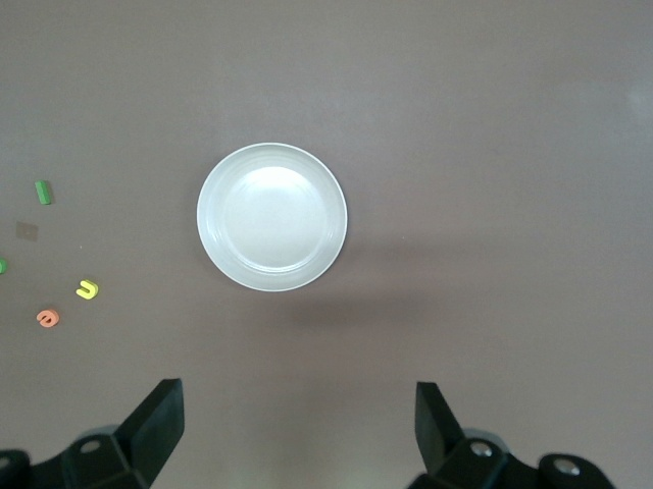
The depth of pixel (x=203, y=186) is 20.2 inches.
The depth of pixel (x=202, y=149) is 20.8 inches.
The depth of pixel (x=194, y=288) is 22.2 inches.
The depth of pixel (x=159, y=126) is 20.6 inches.
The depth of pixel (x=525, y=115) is 20.4 inches.
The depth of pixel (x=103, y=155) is 20.9 inches.
